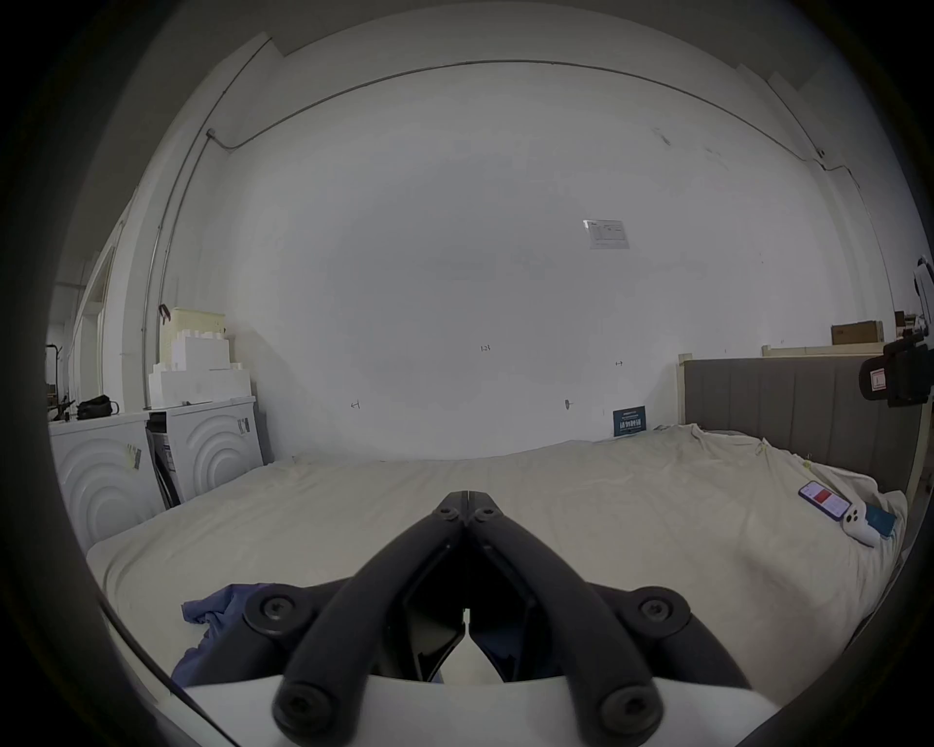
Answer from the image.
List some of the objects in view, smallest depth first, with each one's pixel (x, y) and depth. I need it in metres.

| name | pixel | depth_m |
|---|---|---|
| white foam block | [227, 383] | 1.038 |
| white paper sign | [610, 234] | 1.127 |
| dark blue box | [632, 420] | 1.135 |

